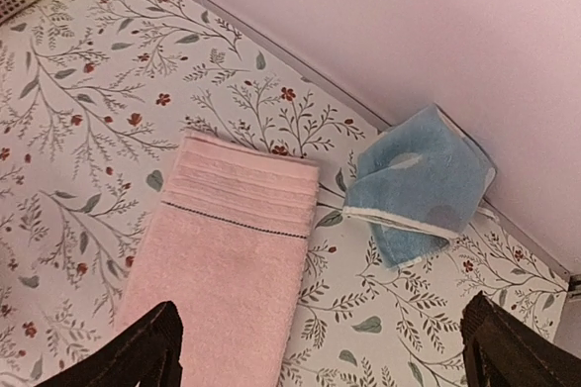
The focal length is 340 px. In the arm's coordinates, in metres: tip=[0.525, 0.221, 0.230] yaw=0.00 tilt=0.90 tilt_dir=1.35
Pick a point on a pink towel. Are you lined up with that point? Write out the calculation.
Pink towel: pixel (223, 250)
Spot straight below the gripper: (259, 304)
Offset right in the picture: about -0.036 m
Offset up in the picture: about 0.051 m
Picture right, in the arm's axes = (cos(yaw), sin(yaw)) = (cos(0.00), sin(0.00)) = (1.000, 0.000)
Picture up, in the arm's axes = (-sin(yaw), cos(yaw)) = (0.000, 1.000)
Move = offset right * picture right + offset up * picture up = -0.036 * (1.000, 0.000) + 0.051 * (0.000, 1.000) = (-0.036, 0.051) m
Target = tip + move = (0.525, 0.221) + (-0.036, 0.051) = (0.489, 0.272) m
Distance to move = sqrt((-0.036)^2 + 0.051^2) = 0.062 m
Lined up (within 0.02 m)? 0.062 >= 0.02, so no
